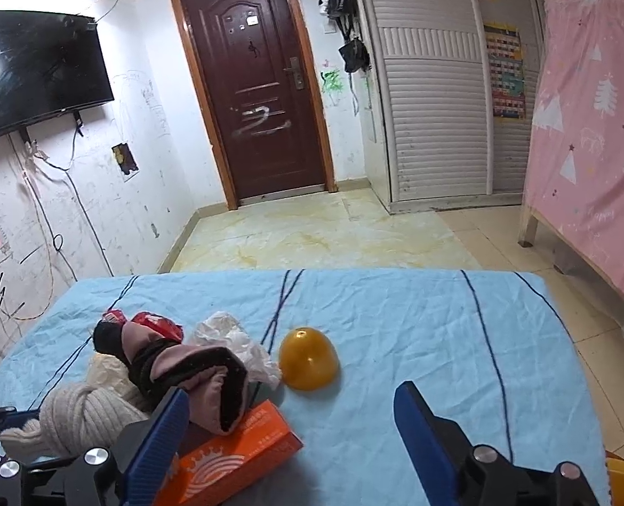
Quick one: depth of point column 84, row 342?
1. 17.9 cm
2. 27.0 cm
2.
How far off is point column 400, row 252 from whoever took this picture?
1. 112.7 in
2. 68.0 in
2.
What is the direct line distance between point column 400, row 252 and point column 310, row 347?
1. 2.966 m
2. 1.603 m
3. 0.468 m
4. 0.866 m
2.
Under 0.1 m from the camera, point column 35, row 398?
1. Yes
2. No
2.
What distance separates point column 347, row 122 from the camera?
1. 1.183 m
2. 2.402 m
2.
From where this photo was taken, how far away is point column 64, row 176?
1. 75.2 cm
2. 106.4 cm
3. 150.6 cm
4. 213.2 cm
2.
